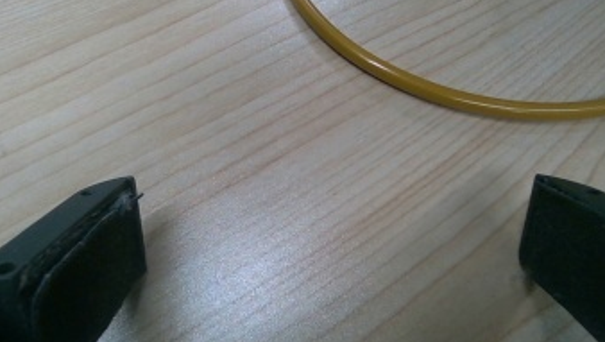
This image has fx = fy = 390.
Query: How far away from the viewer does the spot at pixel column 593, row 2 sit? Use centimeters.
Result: 14.1 centimeters.
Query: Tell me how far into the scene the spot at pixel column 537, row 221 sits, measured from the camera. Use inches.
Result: 3.3 inches.
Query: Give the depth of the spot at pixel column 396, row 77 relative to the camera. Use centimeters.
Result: 12.2 centimeters.
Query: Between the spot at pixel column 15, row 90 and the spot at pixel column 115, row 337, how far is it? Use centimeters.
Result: 8.9 centimeters.
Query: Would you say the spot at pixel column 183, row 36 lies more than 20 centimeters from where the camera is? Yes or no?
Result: No.
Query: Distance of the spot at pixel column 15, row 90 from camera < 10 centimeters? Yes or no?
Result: No.
